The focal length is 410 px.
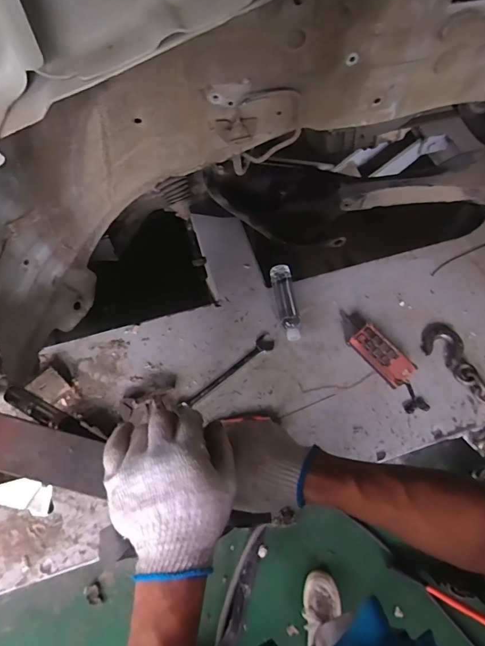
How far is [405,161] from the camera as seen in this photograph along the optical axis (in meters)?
1.566

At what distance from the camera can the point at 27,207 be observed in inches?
20.39

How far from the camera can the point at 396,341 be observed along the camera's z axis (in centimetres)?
106.3

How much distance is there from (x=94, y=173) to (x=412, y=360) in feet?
2.742

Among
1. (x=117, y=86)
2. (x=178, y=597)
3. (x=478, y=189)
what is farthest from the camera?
(x=478, y=189)

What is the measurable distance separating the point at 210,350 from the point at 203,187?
42.0 centimetres

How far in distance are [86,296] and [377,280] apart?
2.582 feet

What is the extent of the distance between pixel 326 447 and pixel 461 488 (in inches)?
21.53

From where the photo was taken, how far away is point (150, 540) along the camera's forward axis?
343mm

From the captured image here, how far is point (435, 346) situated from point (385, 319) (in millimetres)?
142

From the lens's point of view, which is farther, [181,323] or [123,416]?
[181,323]

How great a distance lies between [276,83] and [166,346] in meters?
0.693

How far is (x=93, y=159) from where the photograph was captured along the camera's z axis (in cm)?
54.2

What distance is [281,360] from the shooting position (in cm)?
103.7

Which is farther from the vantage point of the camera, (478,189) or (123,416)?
(123,416)

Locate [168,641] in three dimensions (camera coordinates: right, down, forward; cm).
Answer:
(-5.4, 23.5, 30.3)

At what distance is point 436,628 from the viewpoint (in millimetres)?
1240

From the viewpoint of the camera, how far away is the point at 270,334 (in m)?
1.074

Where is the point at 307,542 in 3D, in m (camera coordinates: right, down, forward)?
(0.214, 0.718, 1.338)

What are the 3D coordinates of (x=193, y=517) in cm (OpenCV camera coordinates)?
(-4.1, 16.2, 34.0)

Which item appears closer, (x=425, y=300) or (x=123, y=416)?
(x=123, y=416)

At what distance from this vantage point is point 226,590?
128.2 centimetres

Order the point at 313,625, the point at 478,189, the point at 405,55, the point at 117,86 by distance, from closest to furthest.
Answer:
the point at 117,86, the point at 405,55, the point at 478,189, the point at 313,625
